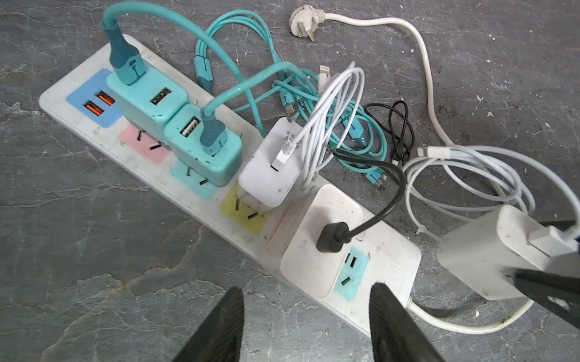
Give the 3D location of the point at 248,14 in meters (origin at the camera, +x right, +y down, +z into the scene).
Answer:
(-0.044, -0.169, 0.265)

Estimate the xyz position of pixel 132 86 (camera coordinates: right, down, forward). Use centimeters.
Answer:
(-8.7, -5.0, 14.5)

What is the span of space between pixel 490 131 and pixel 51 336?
456 millimetres

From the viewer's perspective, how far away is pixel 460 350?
234 mm

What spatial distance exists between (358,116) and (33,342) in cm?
29.2

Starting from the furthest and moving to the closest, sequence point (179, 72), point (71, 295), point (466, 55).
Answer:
point (466, 55) → point (179, 72) → point (71, 295)

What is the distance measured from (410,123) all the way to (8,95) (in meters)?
0.362

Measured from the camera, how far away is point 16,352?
6.88 inches

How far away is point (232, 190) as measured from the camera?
0.192 m

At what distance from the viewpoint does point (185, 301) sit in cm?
19.8

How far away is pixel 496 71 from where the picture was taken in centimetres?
34.0

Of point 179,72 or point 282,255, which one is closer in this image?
point 282,255

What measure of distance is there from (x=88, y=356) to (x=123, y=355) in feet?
0.063

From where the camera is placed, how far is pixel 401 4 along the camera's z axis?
32.8 cm

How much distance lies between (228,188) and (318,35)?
20.2 cm

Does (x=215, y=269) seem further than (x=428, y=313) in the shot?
No

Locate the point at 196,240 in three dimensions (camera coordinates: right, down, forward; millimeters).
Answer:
(-72, 42, 208)

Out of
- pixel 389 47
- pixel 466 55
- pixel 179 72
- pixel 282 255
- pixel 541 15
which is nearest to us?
pixel 282 255

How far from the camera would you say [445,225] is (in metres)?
0.261

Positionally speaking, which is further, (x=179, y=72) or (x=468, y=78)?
(x=468, y=78)

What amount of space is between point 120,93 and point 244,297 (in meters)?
0.155

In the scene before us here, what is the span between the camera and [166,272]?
200 millimetres

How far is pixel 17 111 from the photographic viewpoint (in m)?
0.202
